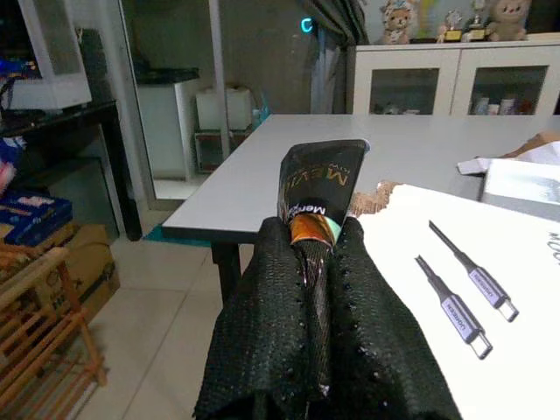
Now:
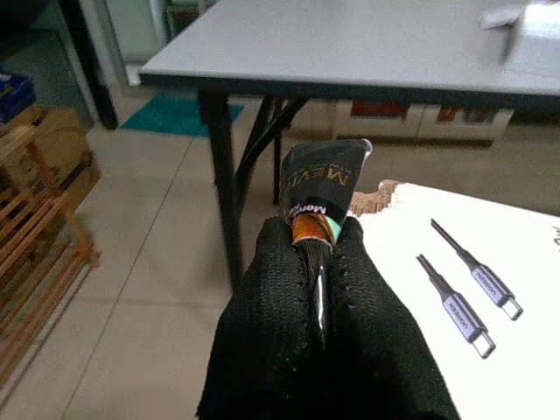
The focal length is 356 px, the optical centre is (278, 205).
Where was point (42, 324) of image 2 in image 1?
out of view
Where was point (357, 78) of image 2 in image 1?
hidden
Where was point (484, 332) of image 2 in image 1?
moved
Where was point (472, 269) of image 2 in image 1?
moved
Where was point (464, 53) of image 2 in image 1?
hidden
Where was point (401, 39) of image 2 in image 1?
hidden
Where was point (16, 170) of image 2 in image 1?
[42, 285]
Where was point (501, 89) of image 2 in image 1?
hidden
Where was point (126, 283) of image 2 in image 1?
[131, 405]
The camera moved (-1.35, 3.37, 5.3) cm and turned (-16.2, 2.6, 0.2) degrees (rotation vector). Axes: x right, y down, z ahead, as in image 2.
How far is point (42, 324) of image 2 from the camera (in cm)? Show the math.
Match in image 1: out of view, so can't triangulate
Estimated depth ≈ 90.3 cm
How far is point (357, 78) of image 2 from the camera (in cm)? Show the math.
Match in image 1: hidden, so can't triangulate
Estimated depth ≈ 34.0 cm
